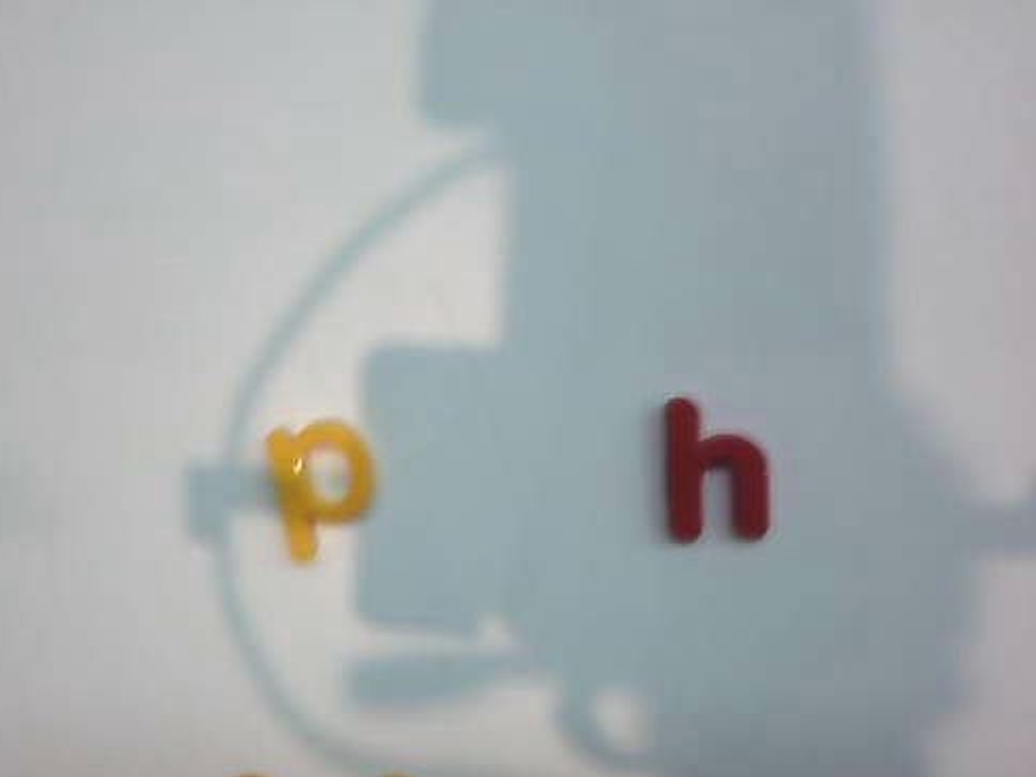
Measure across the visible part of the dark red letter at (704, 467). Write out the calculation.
True span ≈ 2.0 cm
Endpoints: (666, 469), (766, 466)
Span in pixels = √((766 − 666)² + (469 − 466)²) = 100 px
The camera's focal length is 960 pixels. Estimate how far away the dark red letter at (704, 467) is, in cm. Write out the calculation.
Distance = focal length × true span ÷ span in pixels = 960 × 2.0 ÷ 100 = 19.2 cm
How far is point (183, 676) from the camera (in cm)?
24.1
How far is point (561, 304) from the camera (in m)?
0.209
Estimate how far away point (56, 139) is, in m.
0.217
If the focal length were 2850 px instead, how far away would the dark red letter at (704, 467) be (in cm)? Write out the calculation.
Distance = focal length × true span ÷ span in pixels = 2850 × 2.0 ÷ 100 = 57.0 cm
